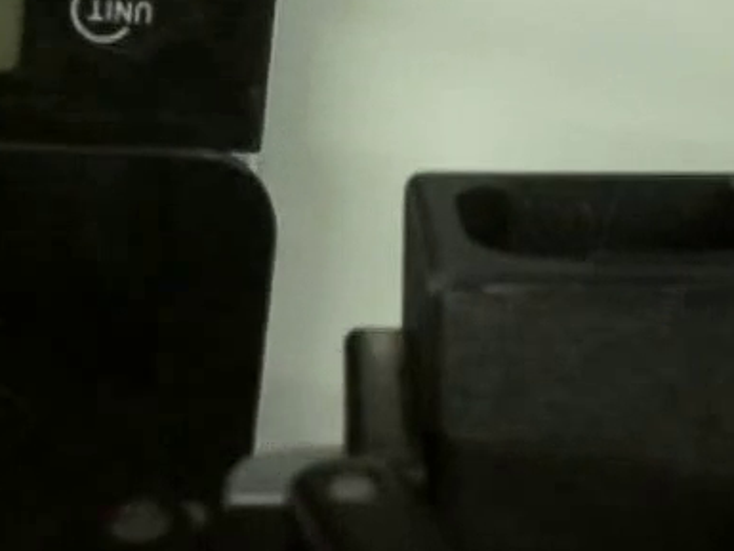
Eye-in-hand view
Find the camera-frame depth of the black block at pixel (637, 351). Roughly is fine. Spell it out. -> Fourteen centimetres
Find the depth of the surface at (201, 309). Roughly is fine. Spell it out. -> Twenty-three centimetres
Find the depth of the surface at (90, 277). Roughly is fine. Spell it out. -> Twenty-two centimetres
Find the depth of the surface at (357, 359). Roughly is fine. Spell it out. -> Sixteen centimetres
